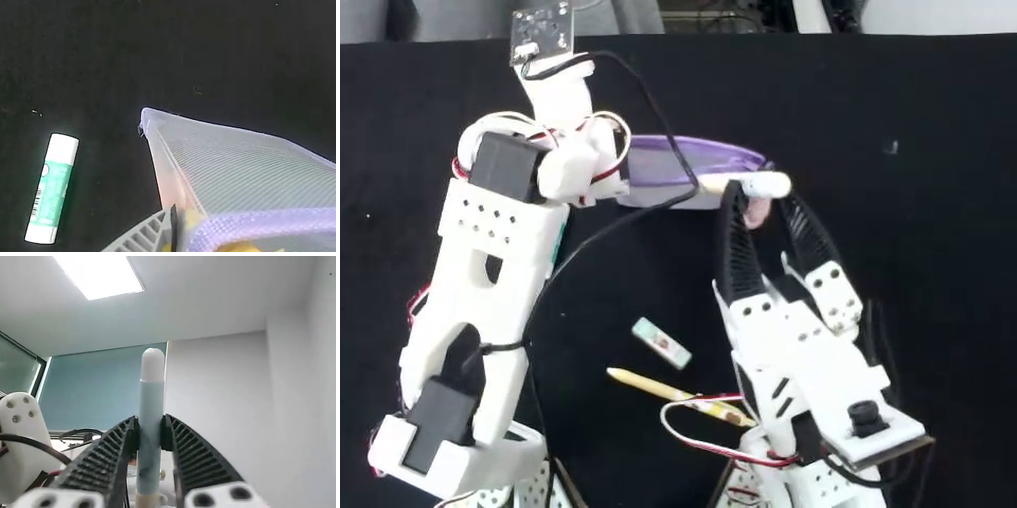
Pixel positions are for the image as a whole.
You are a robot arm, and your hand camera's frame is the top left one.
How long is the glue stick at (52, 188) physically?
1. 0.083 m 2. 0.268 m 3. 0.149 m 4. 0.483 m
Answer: 1. 0.083 m
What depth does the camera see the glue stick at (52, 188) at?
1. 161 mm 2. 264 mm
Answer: 2. 264 mm
